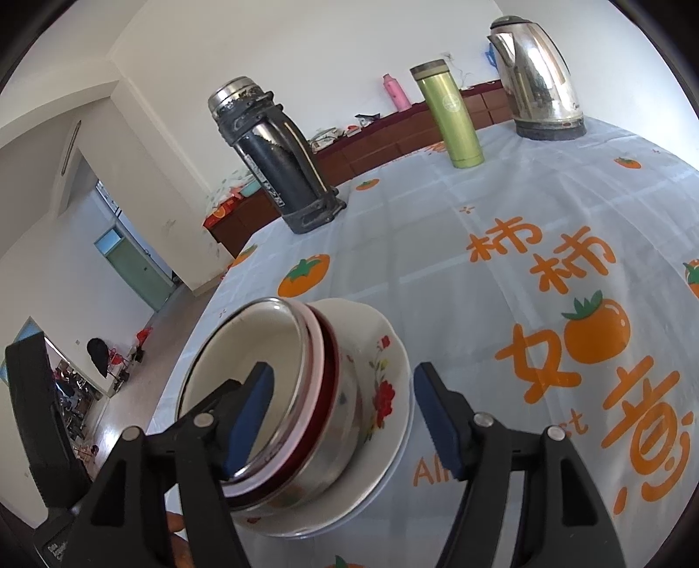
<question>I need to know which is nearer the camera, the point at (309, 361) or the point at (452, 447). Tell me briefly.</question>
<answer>Pretty sure it's the point at (452, 447).</answer>
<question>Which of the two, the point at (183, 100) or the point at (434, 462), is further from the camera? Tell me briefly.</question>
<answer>That would be the point at (183, 100).</answer>
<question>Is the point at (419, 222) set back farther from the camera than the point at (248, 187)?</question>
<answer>No.</answer>
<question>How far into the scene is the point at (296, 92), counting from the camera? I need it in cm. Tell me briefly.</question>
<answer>Somewhere near 186.2 centimeters.</answer>
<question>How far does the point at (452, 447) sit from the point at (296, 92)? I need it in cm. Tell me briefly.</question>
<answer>265.5 centimeters</answer>
